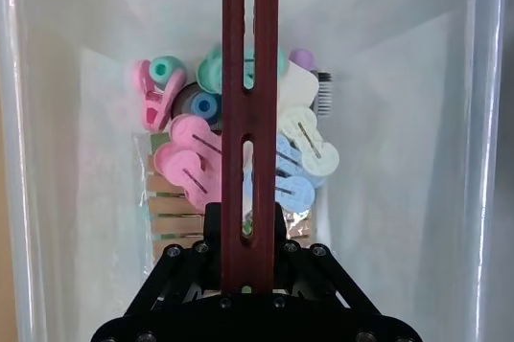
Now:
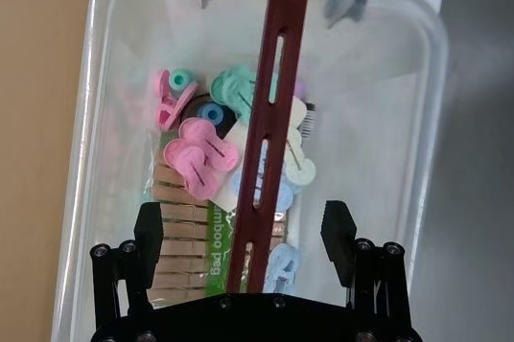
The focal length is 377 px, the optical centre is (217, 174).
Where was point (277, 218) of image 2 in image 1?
[300, 217]
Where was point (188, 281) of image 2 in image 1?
hidden
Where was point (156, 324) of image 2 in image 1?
on the gripper
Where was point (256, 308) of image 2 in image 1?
on the gripper
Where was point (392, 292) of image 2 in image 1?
on the gripper
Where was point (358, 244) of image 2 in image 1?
on the gripper
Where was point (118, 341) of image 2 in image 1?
on the gripper
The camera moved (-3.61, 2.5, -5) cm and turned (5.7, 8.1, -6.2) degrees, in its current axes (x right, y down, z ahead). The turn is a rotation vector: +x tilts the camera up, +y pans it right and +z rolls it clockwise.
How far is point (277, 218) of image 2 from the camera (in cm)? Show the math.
Match in image 1: (300, 217)
Lens distortion: small
With the camera's turn undone = (300, 217) rotated by (-5.7, -8.1, 6.2) degrees = (239, 260)
Parallax in y = 260 - 218 = 42 px
Pixels from centre = 260 - 174 = 86 px
Depth = (focal length * move down - pixels from centre * move ahead) / parallax = (377 * 2.5 - 86 * (-5)) / 42 = (942.5 - (-430)) / 42 = 1372.5 / 42 = 32.7 cm
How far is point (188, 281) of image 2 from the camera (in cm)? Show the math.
Match in image 1: hidden, so can't triangulate
Depth by eye ≈ 31.4 cm
